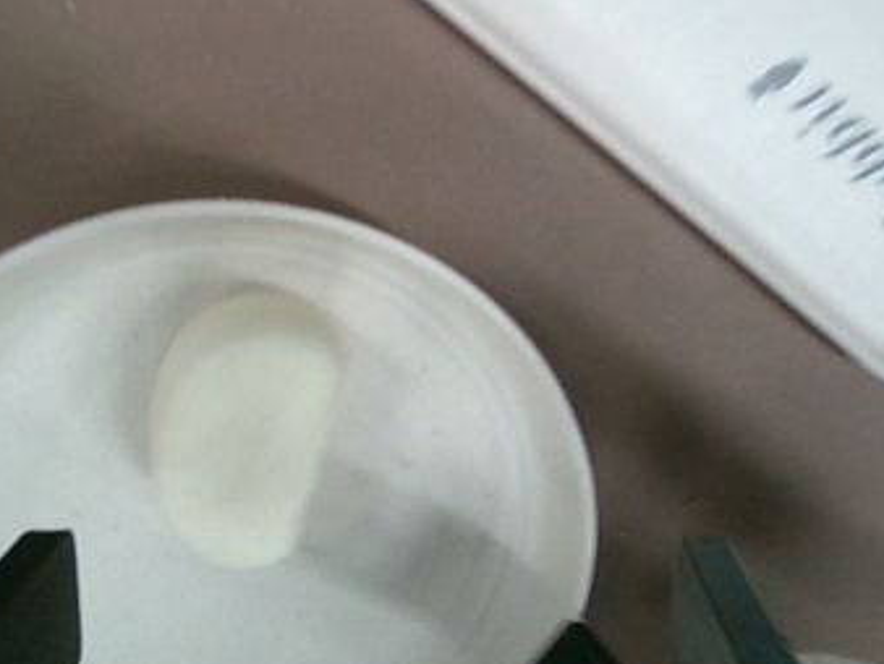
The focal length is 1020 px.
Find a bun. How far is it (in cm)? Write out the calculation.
Location: (244, 427)
Opposite edges: (149, 399), (329, 448)
Apparent size = √((329 - 149)² + (448 - 399)²) = 187 px
Actual size ≈ 4.8 cm
Distance from the camera = focal length × actual size / apparent size = 1020 × 4.8 / 187 = 26.2 cm
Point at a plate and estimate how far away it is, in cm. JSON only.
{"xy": [66, 359], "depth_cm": 25.3}
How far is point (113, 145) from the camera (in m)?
0.246
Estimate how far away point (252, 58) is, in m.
0.246
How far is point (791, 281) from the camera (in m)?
0.277
